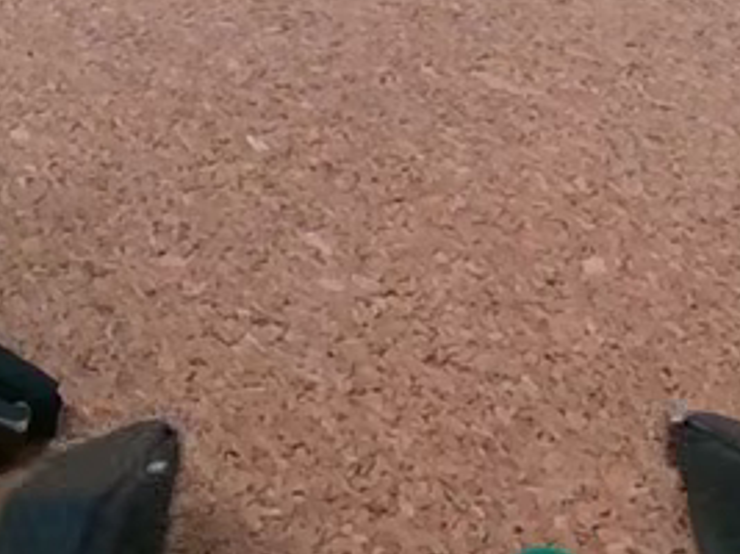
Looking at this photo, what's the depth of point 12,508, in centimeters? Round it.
8 cm
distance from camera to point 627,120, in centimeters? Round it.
17 cm
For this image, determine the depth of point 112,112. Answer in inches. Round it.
7 in
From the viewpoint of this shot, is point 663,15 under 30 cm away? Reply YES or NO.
YES
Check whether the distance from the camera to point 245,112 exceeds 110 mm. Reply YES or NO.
YES
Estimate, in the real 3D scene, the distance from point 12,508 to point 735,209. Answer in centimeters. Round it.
11 cm
